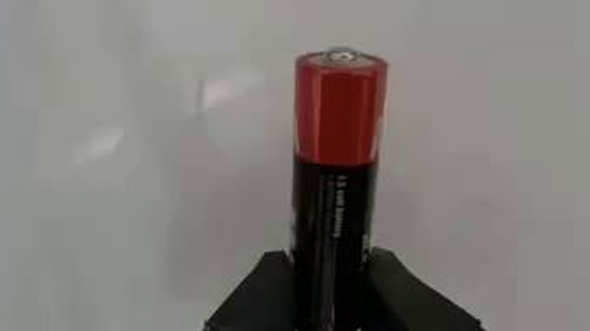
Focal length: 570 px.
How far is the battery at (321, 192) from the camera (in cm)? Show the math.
Real span ≈ 1.3 cm
Edges: (293, 190), (373, 197)
Apparent span = √((373 - 293)² + (197 - 190)²) = 80 px
Depth = focal length · real span / apparent span = 570 · 1.3 / 80 = 9.3 cm
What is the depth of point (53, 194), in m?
0.18
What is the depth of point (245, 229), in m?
0.17
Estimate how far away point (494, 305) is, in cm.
16.5
